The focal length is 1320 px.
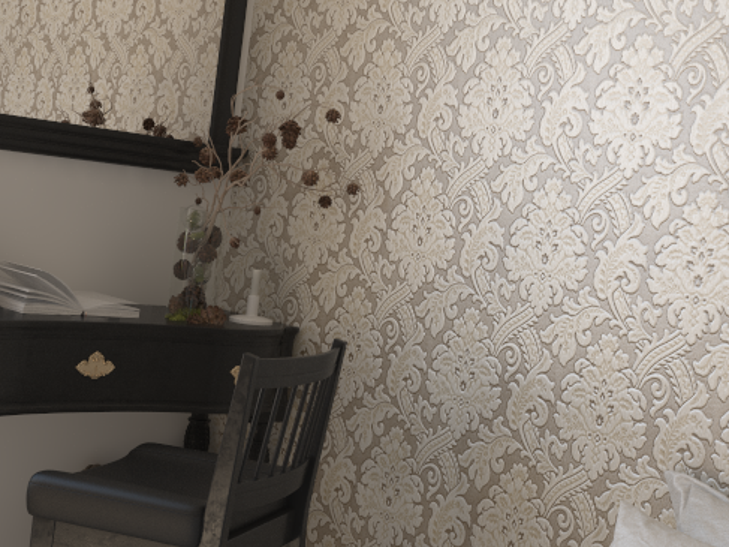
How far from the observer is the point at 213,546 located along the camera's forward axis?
2.32 meters

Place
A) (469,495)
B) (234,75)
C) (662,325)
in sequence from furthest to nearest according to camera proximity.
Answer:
1. (234,75)
2. (469,495)
3. (662,325)

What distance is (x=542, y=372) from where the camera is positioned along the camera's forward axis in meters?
2.63

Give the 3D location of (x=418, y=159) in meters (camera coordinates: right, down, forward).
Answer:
(0.12, -0.25, 2.94)

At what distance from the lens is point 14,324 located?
8.84ft

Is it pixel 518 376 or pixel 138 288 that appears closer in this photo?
pixel 518 376

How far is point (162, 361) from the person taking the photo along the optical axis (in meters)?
2.95

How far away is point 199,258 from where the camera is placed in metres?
3.12

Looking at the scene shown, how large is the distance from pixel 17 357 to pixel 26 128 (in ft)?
1.94

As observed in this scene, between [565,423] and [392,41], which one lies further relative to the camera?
[392,41]

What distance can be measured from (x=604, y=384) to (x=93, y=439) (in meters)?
1.39

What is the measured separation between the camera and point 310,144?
3236mm

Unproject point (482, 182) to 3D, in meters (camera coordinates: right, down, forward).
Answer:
(0.25, -0.19, 2.78)

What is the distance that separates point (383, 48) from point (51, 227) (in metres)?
0.89

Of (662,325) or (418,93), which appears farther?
(418,93)

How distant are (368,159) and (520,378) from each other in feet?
2.26

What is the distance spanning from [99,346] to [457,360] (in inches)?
30.0

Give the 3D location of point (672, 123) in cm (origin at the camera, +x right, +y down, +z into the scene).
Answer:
(57, -28, 242)

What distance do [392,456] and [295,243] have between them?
24.2 inches

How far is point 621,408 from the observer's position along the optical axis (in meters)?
2.47

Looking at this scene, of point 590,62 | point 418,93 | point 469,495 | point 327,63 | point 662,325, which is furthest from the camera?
point 327,63

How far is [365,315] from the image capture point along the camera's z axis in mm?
3042

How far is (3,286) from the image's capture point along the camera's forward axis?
9.82 ft
